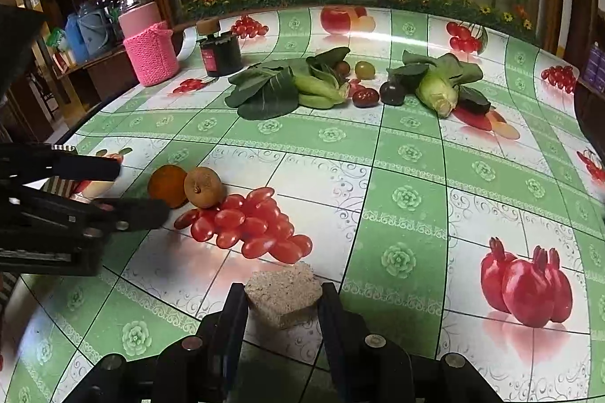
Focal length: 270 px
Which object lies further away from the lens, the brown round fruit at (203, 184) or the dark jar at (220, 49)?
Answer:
The dark jar.
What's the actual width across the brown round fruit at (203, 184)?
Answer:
~1 inch.
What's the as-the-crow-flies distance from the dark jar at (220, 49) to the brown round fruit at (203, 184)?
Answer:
~11 inches.
